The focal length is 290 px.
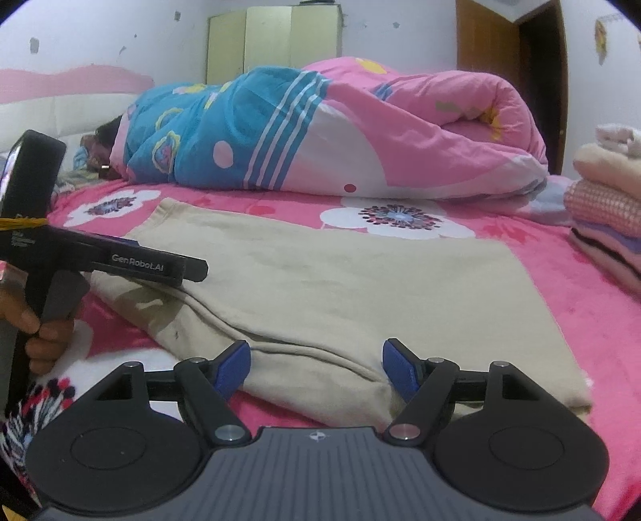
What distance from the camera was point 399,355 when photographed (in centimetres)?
11.0

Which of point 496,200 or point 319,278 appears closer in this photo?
point 319,278

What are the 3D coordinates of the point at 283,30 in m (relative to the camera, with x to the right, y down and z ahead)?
(-0.263, -1.900, 1.744)

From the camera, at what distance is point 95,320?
0.193m

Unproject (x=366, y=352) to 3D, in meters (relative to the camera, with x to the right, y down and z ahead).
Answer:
(0.024, 0.038, 0.141)

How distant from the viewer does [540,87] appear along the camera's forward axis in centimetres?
167.7

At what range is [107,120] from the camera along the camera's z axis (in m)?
1.037

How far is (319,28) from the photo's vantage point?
1.730 meters

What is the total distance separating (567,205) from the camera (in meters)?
0.433

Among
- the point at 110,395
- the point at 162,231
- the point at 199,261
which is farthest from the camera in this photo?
the point at 162,231

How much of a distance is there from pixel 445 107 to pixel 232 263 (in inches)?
23.49

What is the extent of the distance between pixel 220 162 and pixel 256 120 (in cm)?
12.1

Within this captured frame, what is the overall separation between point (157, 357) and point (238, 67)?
8.135 feet

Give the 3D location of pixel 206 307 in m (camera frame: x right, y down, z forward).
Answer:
(-0.069, 0.021, 0.176)

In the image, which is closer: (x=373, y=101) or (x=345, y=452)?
(x=345, y=452)

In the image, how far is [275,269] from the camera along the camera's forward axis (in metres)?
0.254

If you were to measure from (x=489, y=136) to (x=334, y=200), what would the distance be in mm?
401

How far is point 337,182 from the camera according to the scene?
525 millimetres

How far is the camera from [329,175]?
51.7 cm

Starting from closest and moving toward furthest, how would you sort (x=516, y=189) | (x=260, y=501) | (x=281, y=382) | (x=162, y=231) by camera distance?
(x=260, y=501), (x=281, y=382), (x=162, y=231), (x=516, y=189)

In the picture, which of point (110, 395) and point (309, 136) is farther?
point (309, 136)
